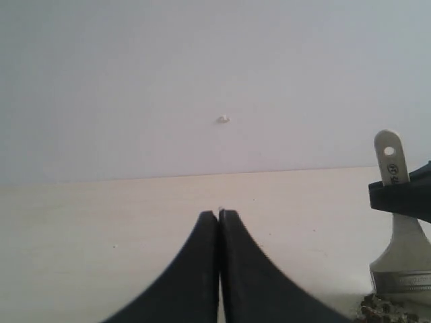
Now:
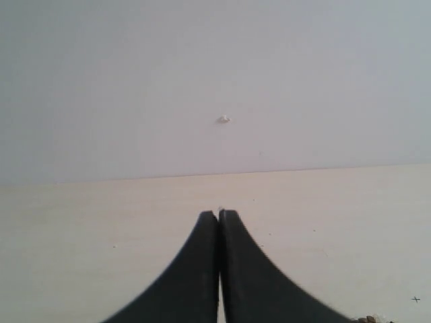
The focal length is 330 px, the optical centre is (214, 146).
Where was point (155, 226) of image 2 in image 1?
[154, 226]
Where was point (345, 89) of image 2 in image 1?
[344, 89]
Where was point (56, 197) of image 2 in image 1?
[56, 197]
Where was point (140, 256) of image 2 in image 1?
[139, 256]
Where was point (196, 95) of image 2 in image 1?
[195, 96]
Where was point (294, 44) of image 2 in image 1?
[293, 44]
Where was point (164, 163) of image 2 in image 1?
[164, 164]
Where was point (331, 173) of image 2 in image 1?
[330, 173]
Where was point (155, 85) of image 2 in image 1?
[155, 86]
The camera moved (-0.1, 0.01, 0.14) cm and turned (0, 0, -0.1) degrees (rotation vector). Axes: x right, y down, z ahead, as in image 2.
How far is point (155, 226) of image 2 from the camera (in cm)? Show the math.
Same point in image 1: (154, 226)
Lens distortion: small
Corrected for the turn = (154, 226) rotated by (0, 0, 0.1) degrees = (154, 226)
Shift in x = 154 - 155 = -1 px, too small to triangulate
Estimated depth ~ 53.3 cm
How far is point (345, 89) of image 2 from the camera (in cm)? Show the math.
Same point in image 1: (344, 89)
Lens distortion: small
Corrected for the turn = (344, 89) rotated by (0, 0, 0.1) degrees = (344, 89)
Shift in x = 344 - 345 = -1 px, too small to triangulate
Estimated depth ~ 69.8 cm
